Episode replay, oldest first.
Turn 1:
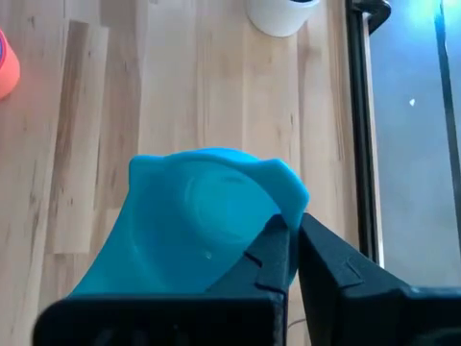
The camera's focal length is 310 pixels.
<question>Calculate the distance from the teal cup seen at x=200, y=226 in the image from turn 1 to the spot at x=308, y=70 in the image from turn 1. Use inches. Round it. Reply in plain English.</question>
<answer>As the crow flies, the teal cup seen at x=200, y=226 in the image from turn 1 to the spot at x=308, y=70 in the image from turn 1 is 17 inches.</answer>
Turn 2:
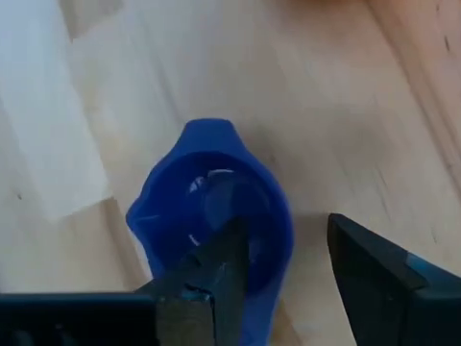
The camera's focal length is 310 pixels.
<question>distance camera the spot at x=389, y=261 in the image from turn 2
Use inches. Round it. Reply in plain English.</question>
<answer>The spot at x=389, y=261 in the image from turn 2 has a depth from the camera of 3 inches.</answer>
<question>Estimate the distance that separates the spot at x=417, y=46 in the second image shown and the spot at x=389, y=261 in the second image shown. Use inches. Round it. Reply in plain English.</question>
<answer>Between the spot at x=417, y=46 in the second image shown and the spot at x=389, y=261 in the second image shown, the distance is 3 inches.</answer>
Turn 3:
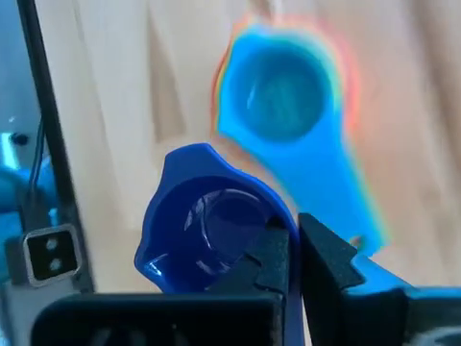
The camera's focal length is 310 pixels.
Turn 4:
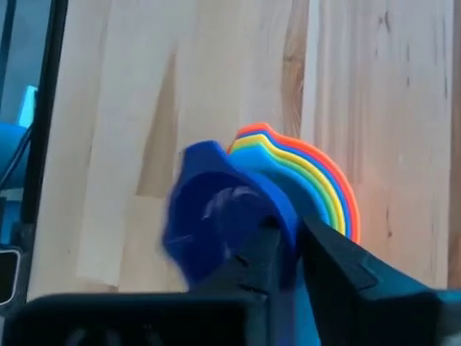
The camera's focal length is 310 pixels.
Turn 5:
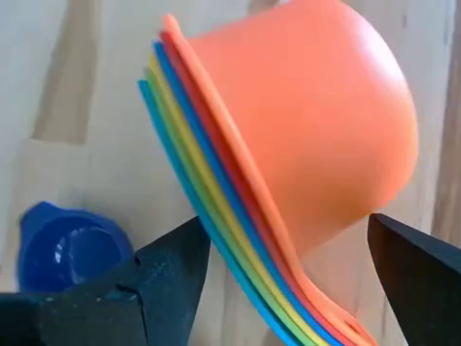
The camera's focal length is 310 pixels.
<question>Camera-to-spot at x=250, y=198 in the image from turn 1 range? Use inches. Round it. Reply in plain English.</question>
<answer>The z-distance from the camera to the spot at x=250, y=198 in the image from turn 1 is 5 inches.</answer>
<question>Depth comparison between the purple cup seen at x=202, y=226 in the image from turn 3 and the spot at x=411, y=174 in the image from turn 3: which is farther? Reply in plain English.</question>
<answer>Looking at the purple cup seen at x=202, y=226 in the image from turn 3 and the spot at x=411, y=174 in the image from turn 3, the one further back is the spot at x=411, y=174 in the image from turn 3.</answer>
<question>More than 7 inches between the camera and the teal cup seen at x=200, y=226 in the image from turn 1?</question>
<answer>no</answer>
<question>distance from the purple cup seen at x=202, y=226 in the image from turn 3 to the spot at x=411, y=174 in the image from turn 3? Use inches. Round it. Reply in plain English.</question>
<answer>The 3D distance between the purple cup seen at x=202, y=226 in the image from turn 3 and the spot at x=411, y=174 in the image from turn 3 comes to 6 inches.</answer>
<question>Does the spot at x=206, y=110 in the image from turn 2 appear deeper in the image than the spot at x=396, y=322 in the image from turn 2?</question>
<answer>yes</answer>
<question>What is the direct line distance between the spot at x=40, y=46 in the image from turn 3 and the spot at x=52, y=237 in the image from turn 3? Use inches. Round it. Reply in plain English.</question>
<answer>Measured point to point, the spot at x=40, y=46 in the image from turn 3 and the spot at x=52, y=237 in the image from turn 3 are 7 inches apart.</answer>
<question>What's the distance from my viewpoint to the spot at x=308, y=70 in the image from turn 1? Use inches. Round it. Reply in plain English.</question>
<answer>The spot at x=308, y=70 in the image from turn 1 is at a depth of 19 inches.</answer>
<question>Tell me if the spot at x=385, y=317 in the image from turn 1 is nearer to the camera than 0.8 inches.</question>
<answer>no</answer>
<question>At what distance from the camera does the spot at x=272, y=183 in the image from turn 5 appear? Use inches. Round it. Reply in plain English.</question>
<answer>Along the camera's viewing axis, the spot at x=272, y=183 in the image from turn 5 is 3 inches out.</answer>
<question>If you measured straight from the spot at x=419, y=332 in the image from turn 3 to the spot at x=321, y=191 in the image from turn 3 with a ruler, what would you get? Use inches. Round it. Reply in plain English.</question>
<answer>A string stretched from the spot at x=419, y=332 in the image from turn 3 to the spot at x=321, y=191 in the image from turn 3 would measure 5 inches.</answer>
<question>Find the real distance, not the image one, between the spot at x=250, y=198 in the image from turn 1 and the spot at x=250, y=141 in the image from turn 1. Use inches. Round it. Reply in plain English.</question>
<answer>The distance from the spot at x=250, y=198 in the image from turn 1 to the spot at x=250, y=141 in the image from turn 1 is 13 inches.</answer>
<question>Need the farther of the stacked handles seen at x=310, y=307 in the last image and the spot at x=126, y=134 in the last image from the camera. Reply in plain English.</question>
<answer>Depth comparison of the stacked handles seen at x=310, y=307 in the last image and the spot at x=126, y=134 in the last image: the farther is the spot at x=126, y=134 in the last image.</answer>
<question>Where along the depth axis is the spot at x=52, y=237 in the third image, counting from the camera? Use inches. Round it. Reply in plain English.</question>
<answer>The spot at x=52, y=237 in the third image sits 11 inches from the camera.</answer>
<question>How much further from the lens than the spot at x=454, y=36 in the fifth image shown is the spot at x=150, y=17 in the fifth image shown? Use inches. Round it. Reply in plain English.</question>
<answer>Seen from the camera, the spot at x=150, y=17 in the fifth image shown lies further off than the spot at x=454, y=36 in the fifth image shown by about 1 inch.</answer>
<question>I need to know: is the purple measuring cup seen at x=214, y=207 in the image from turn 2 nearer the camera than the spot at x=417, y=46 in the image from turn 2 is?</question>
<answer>no</answer>
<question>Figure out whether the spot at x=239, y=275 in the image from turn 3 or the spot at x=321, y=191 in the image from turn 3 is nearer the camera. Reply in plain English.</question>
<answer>Between the spot at x=321, y=191 in the image from turn 3 and the spot at x=239, y=275 in the image from turn 3, the one more in the foreground is the spot at x=239, y=275 in the image from turn 3.</answer>
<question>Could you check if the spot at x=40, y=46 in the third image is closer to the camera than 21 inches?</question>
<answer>yes</answer>
